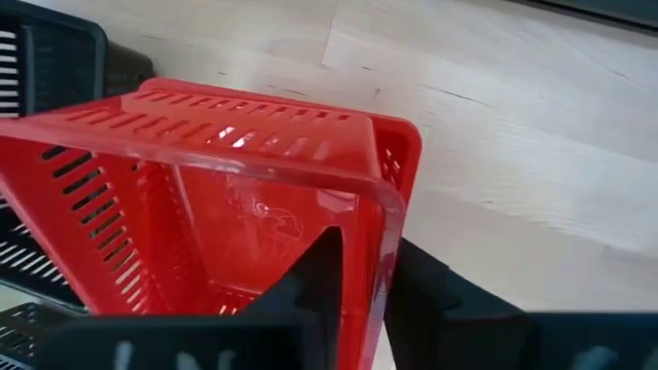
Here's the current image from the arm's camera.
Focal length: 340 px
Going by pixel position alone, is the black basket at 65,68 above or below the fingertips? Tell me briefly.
The black basket at 65,68 appears above the fingertips in the camera image.
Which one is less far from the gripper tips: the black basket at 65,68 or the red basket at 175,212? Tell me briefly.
I'd say the red basket.
